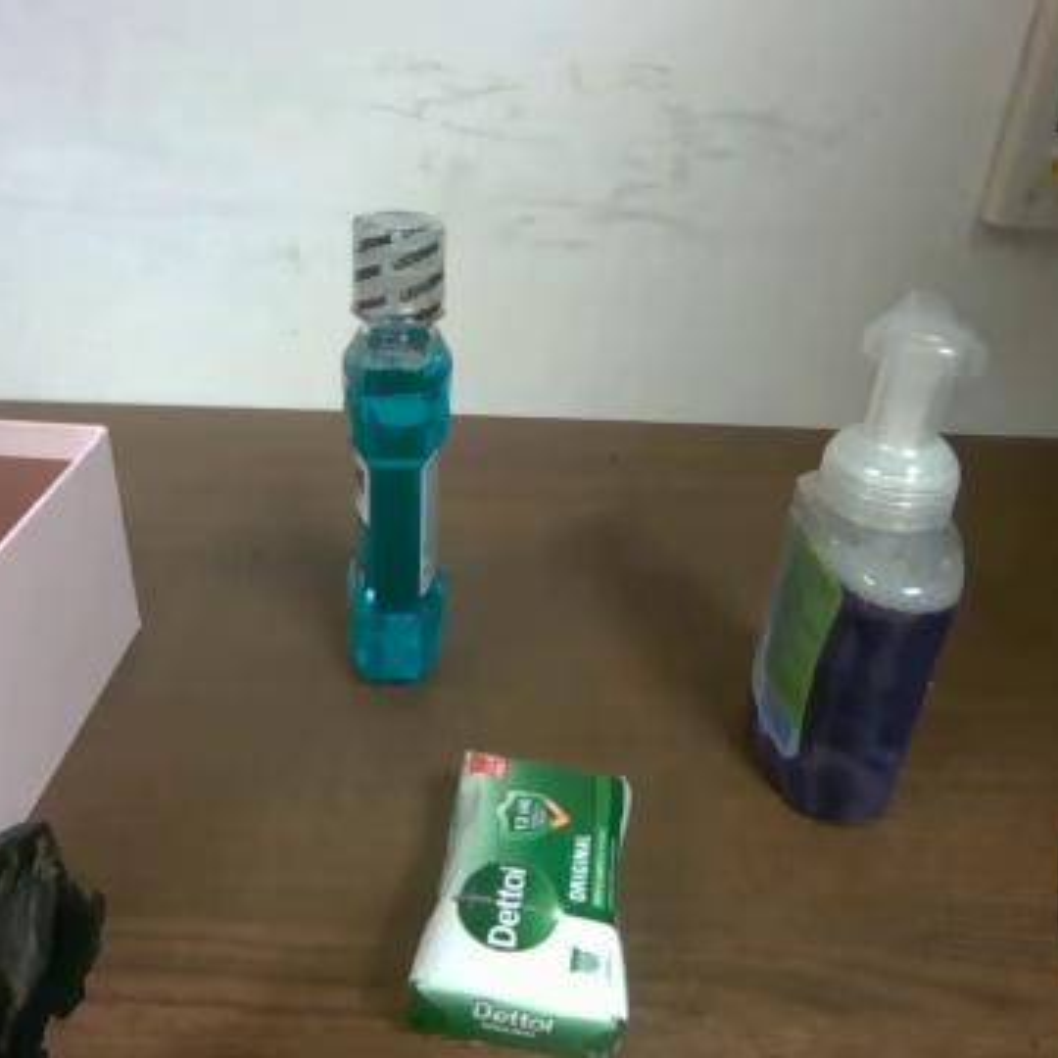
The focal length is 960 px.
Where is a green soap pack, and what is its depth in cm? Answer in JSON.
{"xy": [518, 971], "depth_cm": 24.2}
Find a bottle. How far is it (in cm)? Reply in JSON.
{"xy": [871, 577], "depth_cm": 29.4}
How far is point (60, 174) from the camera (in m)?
0.542
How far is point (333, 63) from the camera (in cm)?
52.0
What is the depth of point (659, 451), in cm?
60.1
